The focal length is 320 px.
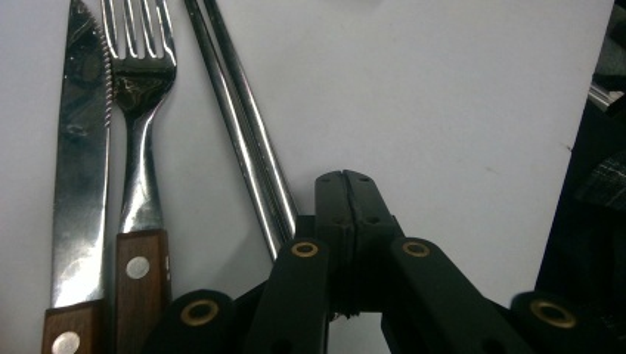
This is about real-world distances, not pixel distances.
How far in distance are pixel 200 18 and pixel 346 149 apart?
0.260 feet

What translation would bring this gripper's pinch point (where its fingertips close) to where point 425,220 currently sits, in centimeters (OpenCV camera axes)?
(3.3, 0.9, 0.7)

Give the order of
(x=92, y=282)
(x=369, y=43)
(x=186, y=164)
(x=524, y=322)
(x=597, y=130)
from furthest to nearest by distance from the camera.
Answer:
(x=597, y=130), (x=369, y=43), (x=186, y=164), (x=92, y=282), (x=524, y=322)

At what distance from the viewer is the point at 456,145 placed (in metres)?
0.14

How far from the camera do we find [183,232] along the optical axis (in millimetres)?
103

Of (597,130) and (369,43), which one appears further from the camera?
(597,130)

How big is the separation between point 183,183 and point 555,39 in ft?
0.64

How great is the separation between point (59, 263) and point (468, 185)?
0.14m

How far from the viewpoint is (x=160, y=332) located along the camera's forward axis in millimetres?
50

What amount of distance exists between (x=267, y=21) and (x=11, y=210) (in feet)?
0.37

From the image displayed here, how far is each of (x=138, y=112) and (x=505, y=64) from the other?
0.16 meters

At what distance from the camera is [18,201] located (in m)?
0.10

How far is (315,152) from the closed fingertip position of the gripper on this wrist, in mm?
20

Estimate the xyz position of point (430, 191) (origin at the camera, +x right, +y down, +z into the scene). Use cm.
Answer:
(4.6, 0.6, 12.5)

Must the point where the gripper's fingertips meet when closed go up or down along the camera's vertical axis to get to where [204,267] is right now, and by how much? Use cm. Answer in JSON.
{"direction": "down", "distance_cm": 2.1}

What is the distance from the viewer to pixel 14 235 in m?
0.10

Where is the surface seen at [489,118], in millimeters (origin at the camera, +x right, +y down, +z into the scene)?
(79, -26, 142)

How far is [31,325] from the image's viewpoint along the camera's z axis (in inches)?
3.49

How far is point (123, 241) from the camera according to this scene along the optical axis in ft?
0.30

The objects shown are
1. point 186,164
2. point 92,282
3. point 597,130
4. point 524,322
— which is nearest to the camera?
point 524,322

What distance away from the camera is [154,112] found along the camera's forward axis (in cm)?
11.2

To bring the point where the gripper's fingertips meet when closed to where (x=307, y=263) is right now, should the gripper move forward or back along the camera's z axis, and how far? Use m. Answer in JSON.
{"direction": "back", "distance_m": 0.049}

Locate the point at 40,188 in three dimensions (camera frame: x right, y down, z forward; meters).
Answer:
(-0.086, 0.004, 0.100)

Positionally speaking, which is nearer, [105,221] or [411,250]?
[411,250]

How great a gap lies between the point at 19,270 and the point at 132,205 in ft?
0.12

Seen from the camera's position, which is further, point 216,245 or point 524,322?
point 216,245

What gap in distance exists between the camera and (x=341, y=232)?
75mm
